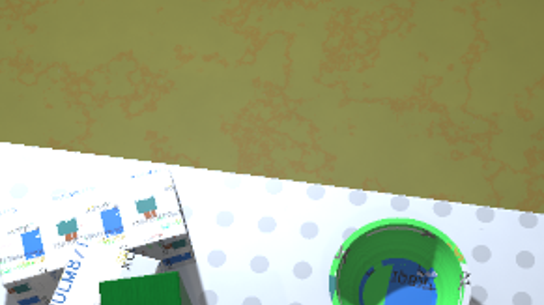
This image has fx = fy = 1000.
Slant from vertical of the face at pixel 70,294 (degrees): 90
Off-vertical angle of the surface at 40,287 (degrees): 0
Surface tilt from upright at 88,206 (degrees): 90
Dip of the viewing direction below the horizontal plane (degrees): 63
